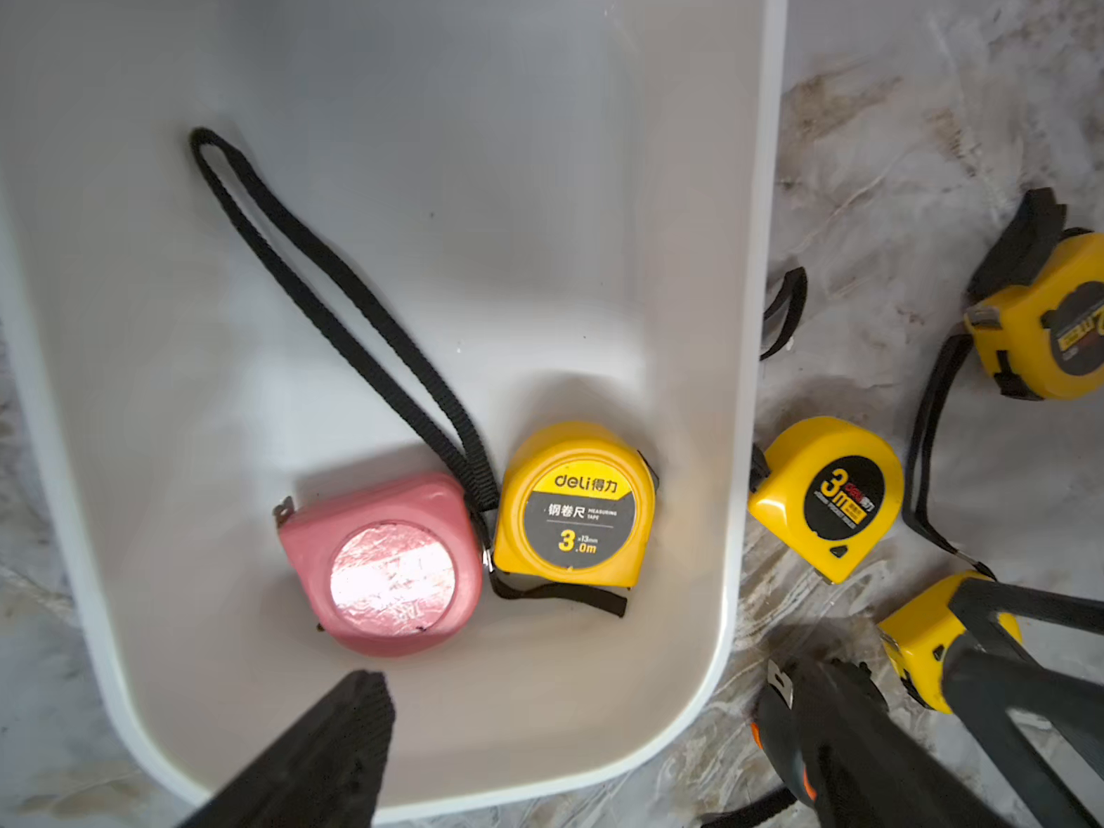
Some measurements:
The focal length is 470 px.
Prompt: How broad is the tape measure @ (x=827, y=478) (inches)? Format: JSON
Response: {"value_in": 2.3}

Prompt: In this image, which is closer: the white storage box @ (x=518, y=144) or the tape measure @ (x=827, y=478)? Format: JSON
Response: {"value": "white storage box"}

